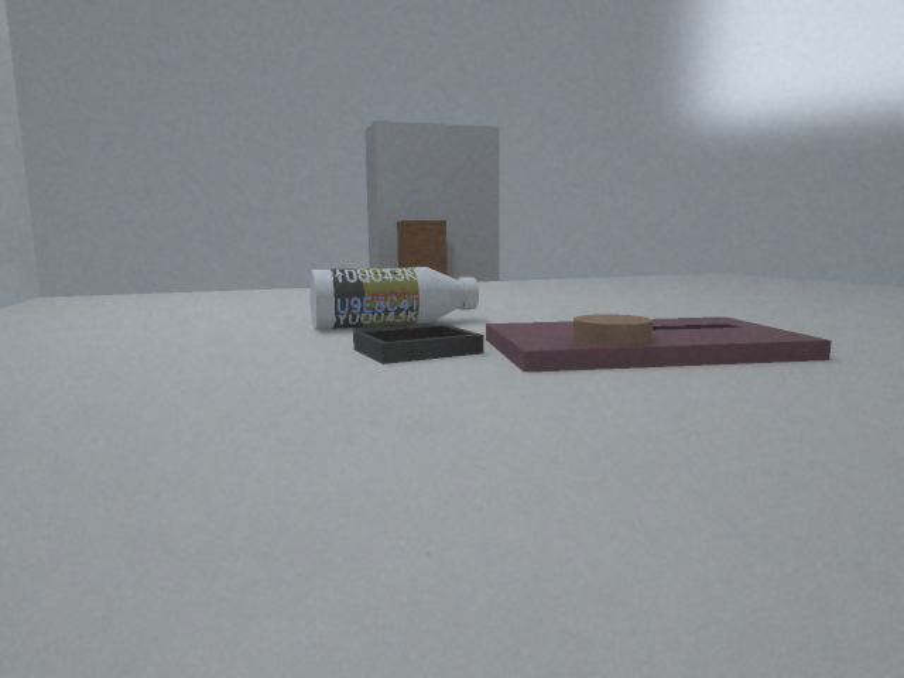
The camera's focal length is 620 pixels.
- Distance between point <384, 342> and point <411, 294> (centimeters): 15.0
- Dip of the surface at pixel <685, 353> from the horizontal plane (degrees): 89
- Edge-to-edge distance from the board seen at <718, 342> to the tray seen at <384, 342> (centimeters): 1.2
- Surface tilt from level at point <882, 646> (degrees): 0
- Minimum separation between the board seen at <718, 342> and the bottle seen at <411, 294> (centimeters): 8.4
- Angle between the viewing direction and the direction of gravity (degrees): 81
